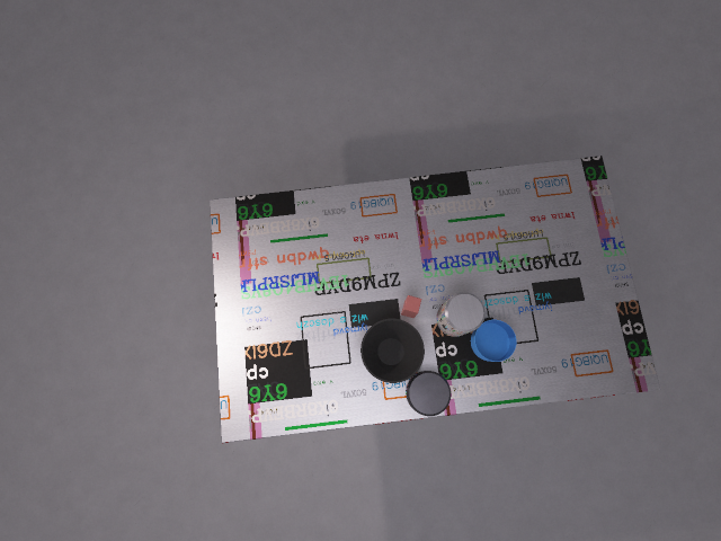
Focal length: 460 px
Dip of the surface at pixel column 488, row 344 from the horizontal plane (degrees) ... 0
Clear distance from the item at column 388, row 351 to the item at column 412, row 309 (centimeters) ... 1.7
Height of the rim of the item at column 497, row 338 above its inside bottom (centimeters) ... 3.6
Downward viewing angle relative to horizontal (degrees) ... 77
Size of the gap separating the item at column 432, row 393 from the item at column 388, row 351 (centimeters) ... 1.7
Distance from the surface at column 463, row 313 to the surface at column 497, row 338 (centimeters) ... 14.0
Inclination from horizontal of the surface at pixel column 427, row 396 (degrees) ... 0
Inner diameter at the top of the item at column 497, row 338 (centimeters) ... 7.9
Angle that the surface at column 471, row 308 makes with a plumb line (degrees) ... 90
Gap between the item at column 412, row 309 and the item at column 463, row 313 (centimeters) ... 4.3
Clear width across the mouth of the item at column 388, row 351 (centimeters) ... 11.4
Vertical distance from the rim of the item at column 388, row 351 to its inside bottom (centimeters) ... 5.3
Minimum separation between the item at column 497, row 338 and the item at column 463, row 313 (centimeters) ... 0.7
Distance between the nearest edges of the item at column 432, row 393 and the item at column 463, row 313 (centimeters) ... 8.0
